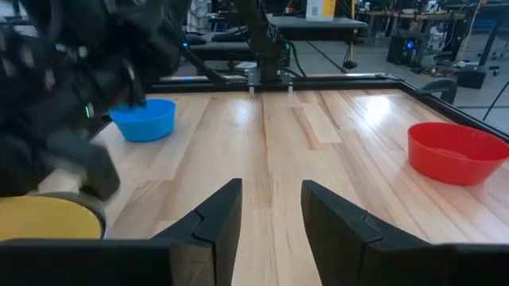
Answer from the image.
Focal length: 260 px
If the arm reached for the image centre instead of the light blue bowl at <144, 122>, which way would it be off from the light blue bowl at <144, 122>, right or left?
right

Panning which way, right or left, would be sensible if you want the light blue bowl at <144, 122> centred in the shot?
left

